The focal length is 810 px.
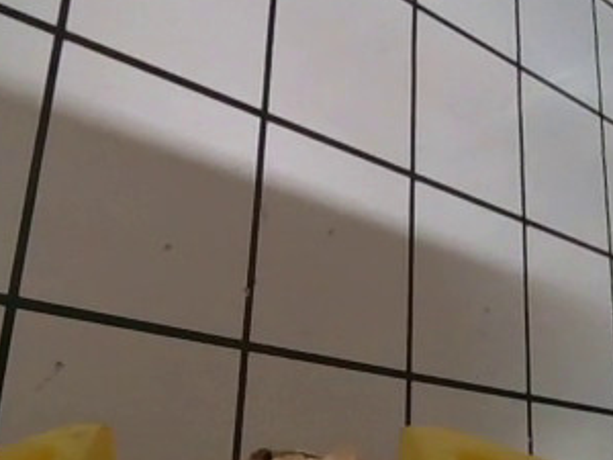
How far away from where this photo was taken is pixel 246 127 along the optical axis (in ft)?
1.13

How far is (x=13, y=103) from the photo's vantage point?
0.890 ft

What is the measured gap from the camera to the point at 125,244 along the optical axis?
0.967 feet

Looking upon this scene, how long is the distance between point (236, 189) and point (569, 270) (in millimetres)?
258

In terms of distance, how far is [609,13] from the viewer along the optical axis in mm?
613

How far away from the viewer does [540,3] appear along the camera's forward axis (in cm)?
54.1

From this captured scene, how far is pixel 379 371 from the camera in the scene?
0.38 m

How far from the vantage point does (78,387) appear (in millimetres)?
274

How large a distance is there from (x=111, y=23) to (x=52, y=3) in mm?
25

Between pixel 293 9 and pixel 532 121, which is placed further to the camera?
pixel 532 121

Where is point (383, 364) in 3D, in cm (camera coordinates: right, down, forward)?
(3.4, 6.1, 38.0)

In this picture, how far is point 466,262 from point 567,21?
22.6cm

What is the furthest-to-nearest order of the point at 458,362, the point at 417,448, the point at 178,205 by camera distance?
the point at 458,362 → the point at 178,205 → the point at 417,448

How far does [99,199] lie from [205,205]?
0.05 m

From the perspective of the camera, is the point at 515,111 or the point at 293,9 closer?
the point at 293,9

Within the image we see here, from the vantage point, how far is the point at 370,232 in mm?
389

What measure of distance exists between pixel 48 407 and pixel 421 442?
205mm

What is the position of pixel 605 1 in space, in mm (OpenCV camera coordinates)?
(224, -172, 611)

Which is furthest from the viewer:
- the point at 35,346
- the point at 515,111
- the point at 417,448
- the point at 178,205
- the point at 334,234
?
the point at 515,111

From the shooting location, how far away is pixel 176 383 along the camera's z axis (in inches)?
11.86

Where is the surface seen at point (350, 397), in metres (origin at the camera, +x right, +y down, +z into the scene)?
(0.018, 0.073, 0.363)
